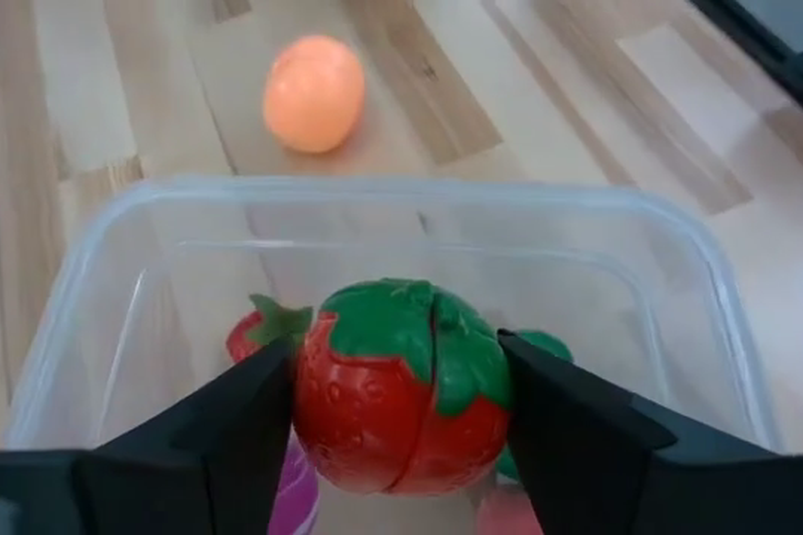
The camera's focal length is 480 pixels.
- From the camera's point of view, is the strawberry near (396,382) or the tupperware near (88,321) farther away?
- the tupperware
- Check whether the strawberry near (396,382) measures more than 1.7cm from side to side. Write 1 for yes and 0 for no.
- 1
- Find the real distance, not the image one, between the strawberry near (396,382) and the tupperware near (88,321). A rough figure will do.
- about 0.09m
